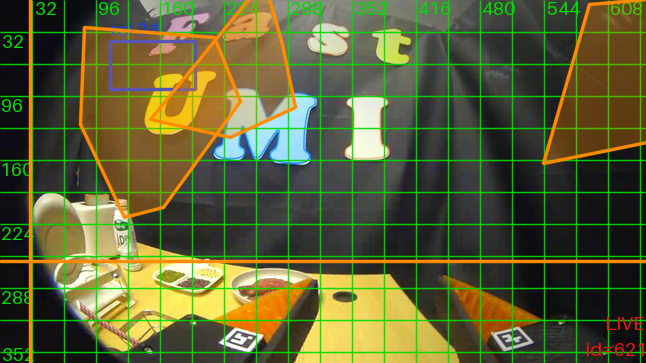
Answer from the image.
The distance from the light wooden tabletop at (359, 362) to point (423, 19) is 66.0in.
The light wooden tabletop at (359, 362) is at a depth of 8.6in.
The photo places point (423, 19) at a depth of 40.1in.
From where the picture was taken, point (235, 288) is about 17.6in away.
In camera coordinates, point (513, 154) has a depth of 20.4in.
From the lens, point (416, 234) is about 31.1in away.
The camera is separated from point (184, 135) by 31.0in.
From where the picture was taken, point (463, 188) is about 28.2in away.
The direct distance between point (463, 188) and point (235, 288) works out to 30.1in.
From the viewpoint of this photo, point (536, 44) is 15.0in away.
